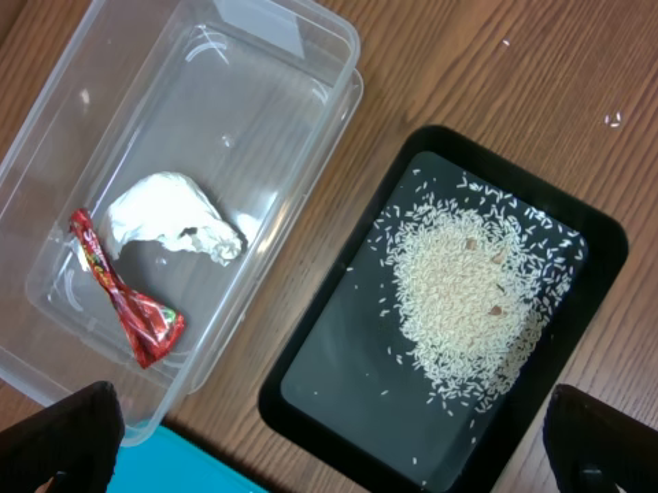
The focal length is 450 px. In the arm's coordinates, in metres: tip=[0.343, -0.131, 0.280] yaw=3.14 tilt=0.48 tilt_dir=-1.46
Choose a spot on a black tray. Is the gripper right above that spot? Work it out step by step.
Black tray: pixel (406, 445)
Where the gripper would land: (353, 301)
Error right in the picture ≈ 0.045 m
Error up in the picture ≈ -0.120 m
Picture right, in the arm's axes = (cos(yaw), sin(yaw)) = (cos(3.14), sin(3.14)) = (-1.000, 0.002)
Picture up, in the arm's axes = (-sin(yaw), cos(yaw)) = (-0.002, -1.000)
Move = error right × picture right + error up × picture up = 0.045 × (-1.000, 0.002) + (-0.120) × (-0.002, -1.000) = (-0.045, 0.120) m
Goal = tip + move = (0.343, -0.131) + (-0.045, 0.120) = (0.298, -0.011) m
Distance to move = √((-0.045)² + 0.120²) = 0.128 m
Lined up (within 0.02 m)? 0.128 ≥ 0.02, so no
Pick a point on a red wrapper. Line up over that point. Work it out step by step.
Red wrapper: pixel (152, 322)
Where the gripper would land: (353, 301)
Error right in the picture ≈ -0.168 m
Error up in the picture ≈ -0.017 m
Picture right, in the arm's axes = (cos(yaw), sin(yaw)) = (cos(3.14), sin(3.14)) = (-1.000, 0.002)
Picture up, in the arm's axes = (-sin(yaw), cos(yaw)) = (-0.002, -1.000)
Move = error right × picture right + error up × picture up = -0.168 × (-1.000, 0.002) + (-0.017) × (-0.002, -1.000) = (0.168, 0.017) m
Goal = tip + move = (0.343, -0.131) + (0.168, 0.017) = (0.511, -0.114) m
Distance to move = √(0.168² + 0.017²) = 0.169 m
Lined up before the move (within 0.02 m)? 0.169 ≥ 0.02, so no
